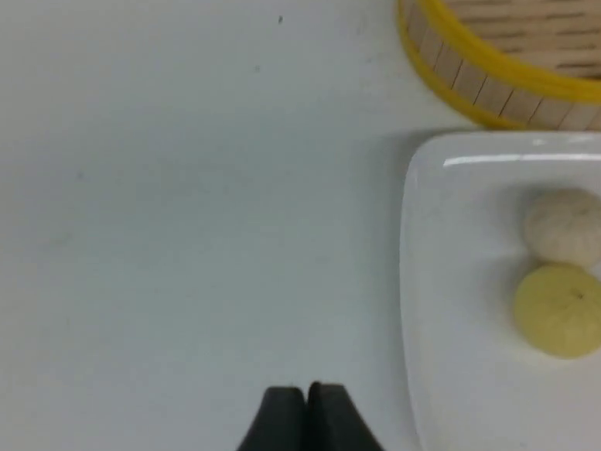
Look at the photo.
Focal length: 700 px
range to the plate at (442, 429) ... 39.6 cm
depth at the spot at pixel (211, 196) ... 45.8 cm
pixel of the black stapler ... Not in the image
